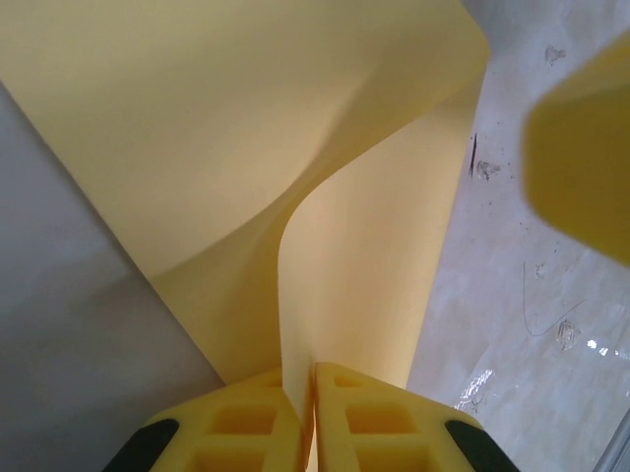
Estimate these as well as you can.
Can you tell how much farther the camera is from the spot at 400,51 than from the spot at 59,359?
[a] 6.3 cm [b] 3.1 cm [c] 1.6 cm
b
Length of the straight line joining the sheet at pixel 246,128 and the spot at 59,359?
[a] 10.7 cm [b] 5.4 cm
b
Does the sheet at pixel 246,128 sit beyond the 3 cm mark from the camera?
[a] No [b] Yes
b
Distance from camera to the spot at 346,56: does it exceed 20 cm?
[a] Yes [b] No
b
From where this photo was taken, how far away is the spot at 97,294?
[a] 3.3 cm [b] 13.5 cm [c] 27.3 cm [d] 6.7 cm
d
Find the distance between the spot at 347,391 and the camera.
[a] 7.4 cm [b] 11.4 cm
a
